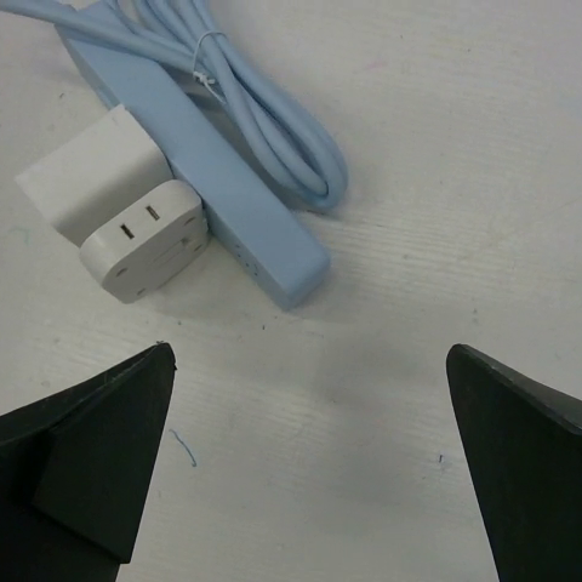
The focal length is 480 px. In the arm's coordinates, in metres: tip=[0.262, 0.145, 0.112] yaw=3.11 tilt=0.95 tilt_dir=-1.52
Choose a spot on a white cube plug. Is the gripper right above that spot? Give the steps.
White cube plug: at (80, 181)
Where the gripper would land: (333, 346)
Gap right in the picture ~ -0.097 m
Gap up in the picture ~ 0.068 m
Picture right, in the arm's axes = (cos(yaw), sin(yaw)) = (cos(3.11), sin(3.11)) = (-1.000, 0.032)
Picture up, in the arm's axes = (-sin(yaw), cos(yaw)) = (-0.032, -1.000)
Move = gap right * picture right + gap up * picture up = -0.097 * (-1.000, 0.032) + 0.068 * (-0.032, -1.000) = (0.095, -0.071) m
New position = tip + move = (0.262, 0.145) + (0.095, -0.071) = (0.357, 0.074) m
Distance to move = sqrt(0.095**2 + (-0.071)**2) = 0.119 m
Lined up (within 0.02 m)? 0.119 >= 0.02, so no
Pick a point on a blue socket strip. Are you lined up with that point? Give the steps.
Blue socket strip: at (226, 195)
Where the gripper would land: (333, 346)
Gap right in the picture ~ -0.042 m
Gap up in the picture ~ 0.066 m
Picture right, in the arm's axes = (cos(yaw), sin(yaw)) = (cos(3.11), sin(3.11)) = (-1.000, 0.032)
Picture up, in the arm's axes = (-sin(yaw), cos(yaw)) = (-0.032, -1.000)
Move = gap right * picture right + gap up * picture up = -0.042 * (-1.000, 0.032) + 0.066 * (-0.032, -1.000) = (0.040, -0.067) m
New position = tip + move = (0.262, 0.145) + (0.040, -0.067) = (0.302, 0.078) m
Distance to move = sqrt(0.040**2 + (-0.067)**2) = 0.078 m
Lined up (within 0.02 m)? 0.078 >= 0.02, so no
